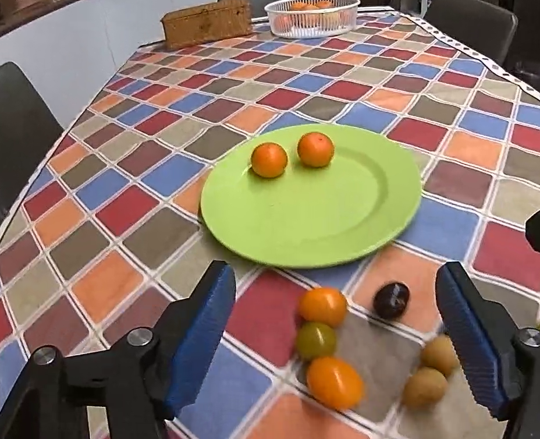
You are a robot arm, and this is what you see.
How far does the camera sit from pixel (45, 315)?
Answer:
about 29.8 cm
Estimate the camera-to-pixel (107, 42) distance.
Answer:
about 170.7 cm
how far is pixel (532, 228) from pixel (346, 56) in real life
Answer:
about 64.3 cm
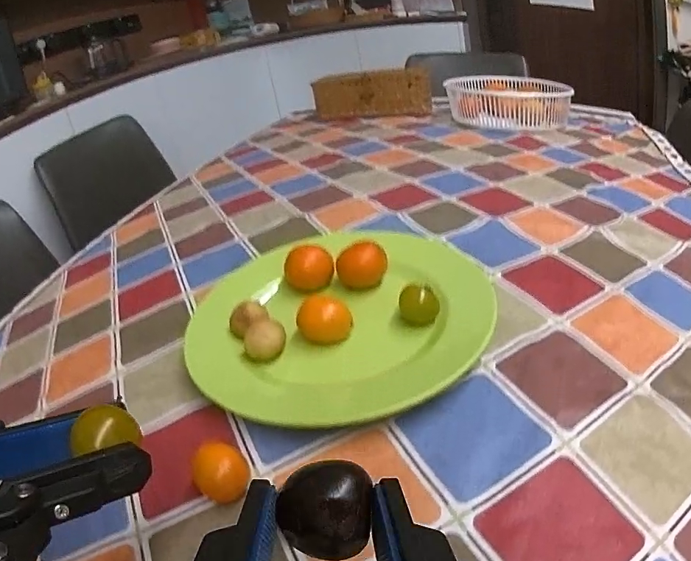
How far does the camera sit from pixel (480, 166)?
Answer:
about 59.9 cm
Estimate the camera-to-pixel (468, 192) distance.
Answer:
about 51.9 cm
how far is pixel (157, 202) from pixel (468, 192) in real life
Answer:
about 48.5 cm
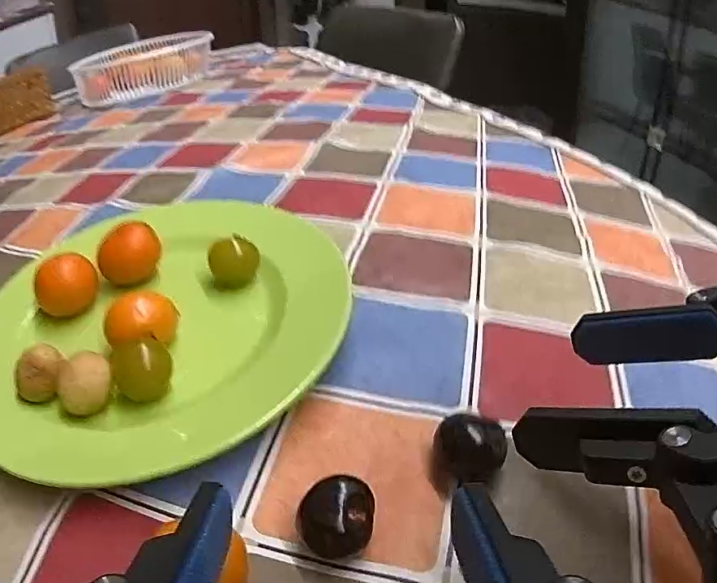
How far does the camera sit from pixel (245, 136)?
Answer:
about 50.3 cm
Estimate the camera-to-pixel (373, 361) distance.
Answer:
about 23.4 cm
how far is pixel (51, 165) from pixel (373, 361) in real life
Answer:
about 49.2 cm
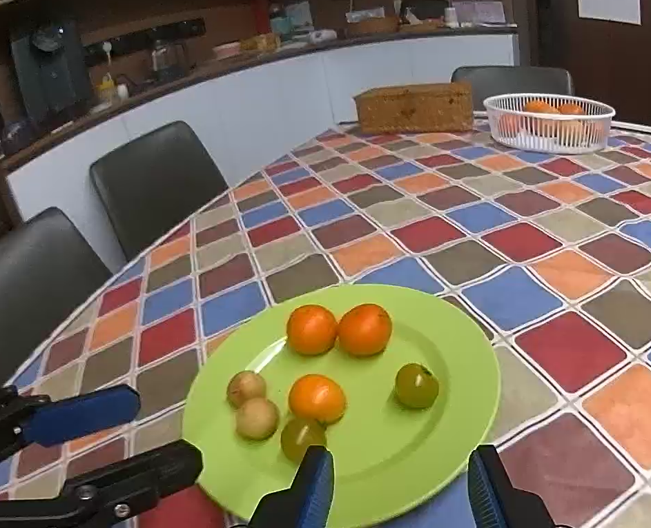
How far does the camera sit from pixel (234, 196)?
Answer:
about 76.3 cm
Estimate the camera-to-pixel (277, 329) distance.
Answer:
about 35.0 cm
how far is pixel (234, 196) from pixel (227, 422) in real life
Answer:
about 54.7 cm
